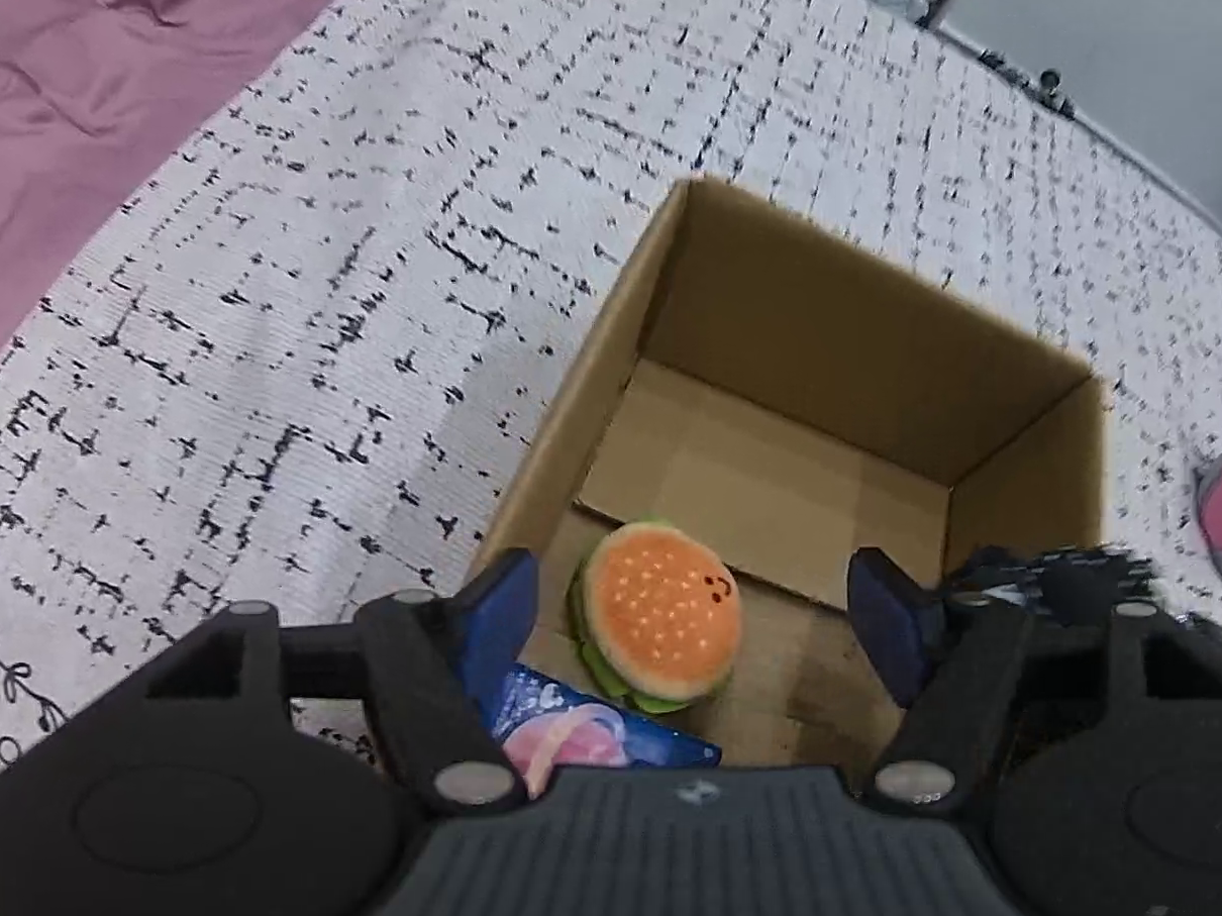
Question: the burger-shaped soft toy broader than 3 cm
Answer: yep

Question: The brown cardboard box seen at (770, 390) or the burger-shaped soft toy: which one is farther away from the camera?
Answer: the brown cardboard box

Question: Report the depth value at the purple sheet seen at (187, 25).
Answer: roughly 31.5 cm

